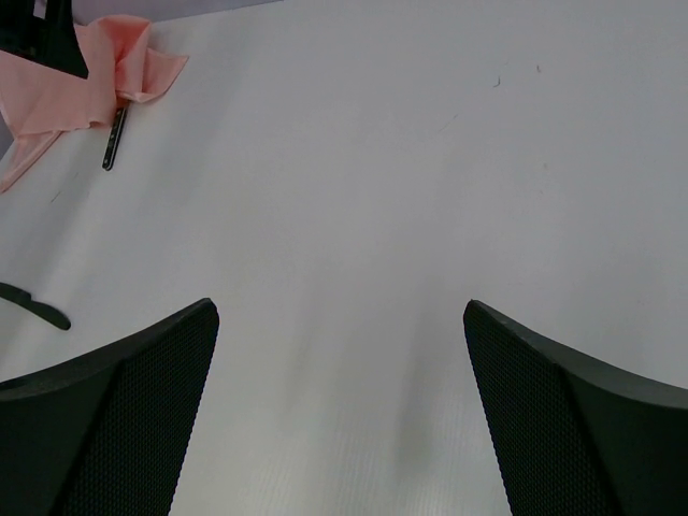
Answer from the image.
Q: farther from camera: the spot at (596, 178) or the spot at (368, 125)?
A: The spot at (368, 125)
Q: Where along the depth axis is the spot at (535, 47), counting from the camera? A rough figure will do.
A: ~44 cm
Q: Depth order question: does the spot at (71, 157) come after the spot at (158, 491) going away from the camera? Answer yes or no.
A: Yes
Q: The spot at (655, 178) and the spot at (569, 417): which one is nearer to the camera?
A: The spot at (569, 417)
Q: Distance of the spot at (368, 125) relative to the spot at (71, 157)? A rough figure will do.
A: ~48 cm
